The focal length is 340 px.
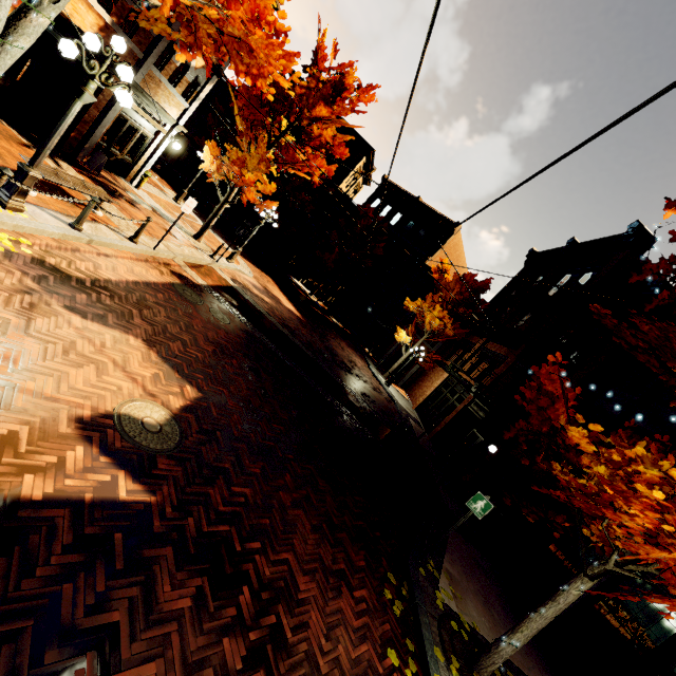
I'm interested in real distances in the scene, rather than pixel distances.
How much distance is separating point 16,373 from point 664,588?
12.4 m

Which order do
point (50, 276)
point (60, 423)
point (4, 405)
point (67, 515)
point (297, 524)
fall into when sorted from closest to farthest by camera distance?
1. point (67, 515)
2. point (4, 405)
3. point (60, 423)
4. point (297, 524)
5. point (50, 276)

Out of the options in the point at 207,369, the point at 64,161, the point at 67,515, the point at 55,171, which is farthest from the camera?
the point at 64,161

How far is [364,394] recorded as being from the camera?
666 inches

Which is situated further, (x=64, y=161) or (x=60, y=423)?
(x=64, y=161)

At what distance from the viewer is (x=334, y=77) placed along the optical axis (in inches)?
511

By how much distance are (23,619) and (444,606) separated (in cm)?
674

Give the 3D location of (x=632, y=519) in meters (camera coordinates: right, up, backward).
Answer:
(3.35, -2.07, -3.85)

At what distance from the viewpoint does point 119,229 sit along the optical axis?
965 cm

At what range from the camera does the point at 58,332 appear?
16.4 feet

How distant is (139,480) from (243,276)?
1497 cm

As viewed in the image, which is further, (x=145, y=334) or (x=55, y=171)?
(x=55, y=171)

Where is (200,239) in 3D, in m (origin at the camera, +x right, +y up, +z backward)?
(-6.41, 4.60, -15.73)

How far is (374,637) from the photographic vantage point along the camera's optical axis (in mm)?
4840

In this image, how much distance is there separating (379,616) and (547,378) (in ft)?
16.1

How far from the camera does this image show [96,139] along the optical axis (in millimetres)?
12141

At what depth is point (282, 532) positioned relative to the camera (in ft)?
16.8

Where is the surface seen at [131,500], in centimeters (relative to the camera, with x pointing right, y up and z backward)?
(-232, -182, -380)

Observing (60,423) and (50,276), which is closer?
(60,423)

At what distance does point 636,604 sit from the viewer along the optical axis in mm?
7629

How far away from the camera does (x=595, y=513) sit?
4.30 meters

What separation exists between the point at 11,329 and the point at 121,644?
3.99 meters

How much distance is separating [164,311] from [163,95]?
10545 millimetres
